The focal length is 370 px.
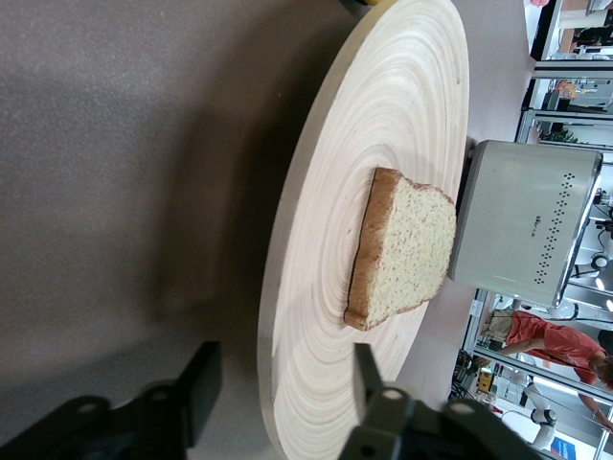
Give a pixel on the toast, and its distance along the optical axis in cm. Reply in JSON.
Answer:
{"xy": [407, 249], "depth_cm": 29.2}

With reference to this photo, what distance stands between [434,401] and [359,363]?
100.7 cm

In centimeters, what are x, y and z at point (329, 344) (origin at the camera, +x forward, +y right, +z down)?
(25.3, 1.4, 7.5)

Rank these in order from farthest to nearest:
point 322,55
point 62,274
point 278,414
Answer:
point 322,55 > point 278,414 > point 62,274

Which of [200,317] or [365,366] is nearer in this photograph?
[365,366]

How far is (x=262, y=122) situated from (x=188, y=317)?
0.315 feet

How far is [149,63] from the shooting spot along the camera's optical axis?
12.2cm

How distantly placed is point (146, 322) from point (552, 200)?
585mm

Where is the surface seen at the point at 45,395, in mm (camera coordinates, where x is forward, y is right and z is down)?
(119, -85, 52)

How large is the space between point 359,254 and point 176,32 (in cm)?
18.0

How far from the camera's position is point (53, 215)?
0.108 metres

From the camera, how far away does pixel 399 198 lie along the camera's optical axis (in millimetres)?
260

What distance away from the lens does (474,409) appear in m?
0.104

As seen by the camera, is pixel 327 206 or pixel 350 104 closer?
pixel 350 104

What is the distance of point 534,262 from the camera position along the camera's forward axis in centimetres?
56.2

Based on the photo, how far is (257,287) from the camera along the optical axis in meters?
0.203

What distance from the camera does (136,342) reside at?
0.144m

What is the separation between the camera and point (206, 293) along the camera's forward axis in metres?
0.171
